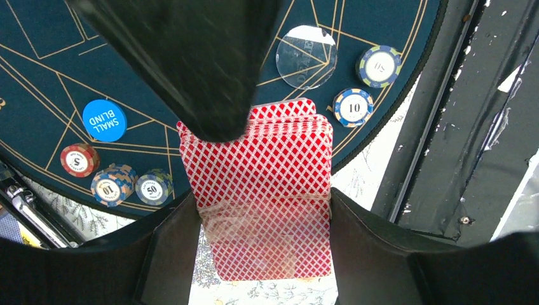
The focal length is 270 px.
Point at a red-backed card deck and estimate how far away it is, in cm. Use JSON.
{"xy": [259, 176], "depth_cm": 12.0}
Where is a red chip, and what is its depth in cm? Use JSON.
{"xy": [79, 157], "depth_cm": 32.0}
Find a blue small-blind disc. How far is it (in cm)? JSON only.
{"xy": [103, 115], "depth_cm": 31.2}
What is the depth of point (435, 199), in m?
0.337
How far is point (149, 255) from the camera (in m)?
0.073
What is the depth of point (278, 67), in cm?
29.0
